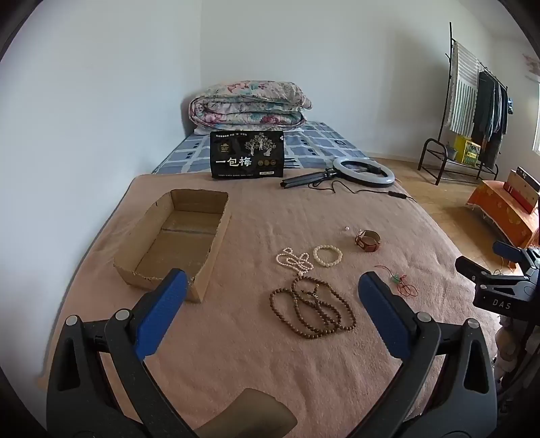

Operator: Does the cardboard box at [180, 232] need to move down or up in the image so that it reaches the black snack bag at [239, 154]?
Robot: up
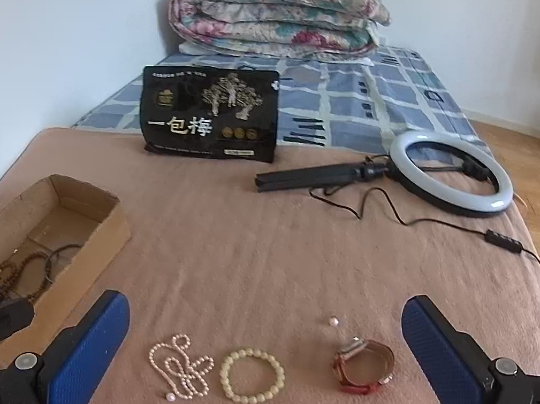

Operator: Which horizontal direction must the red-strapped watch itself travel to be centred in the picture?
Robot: left
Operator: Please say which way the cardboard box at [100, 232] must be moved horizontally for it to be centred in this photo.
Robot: right
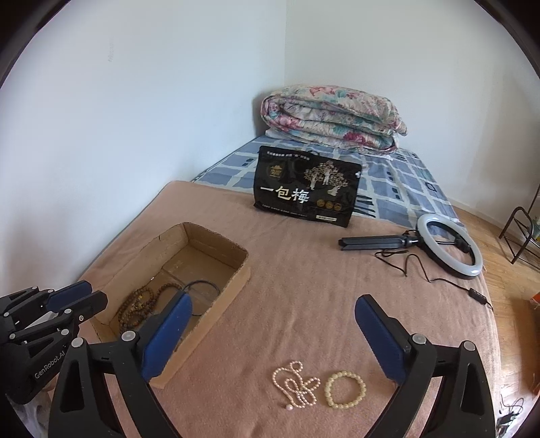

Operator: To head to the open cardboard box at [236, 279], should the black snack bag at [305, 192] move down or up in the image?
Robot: down
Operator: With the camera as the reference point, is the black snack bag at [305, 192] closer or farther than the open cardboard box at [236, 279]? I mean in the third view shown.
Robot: farther
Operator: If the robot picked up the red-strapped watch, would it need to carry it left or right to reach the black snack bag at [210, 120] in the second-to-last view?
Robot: left
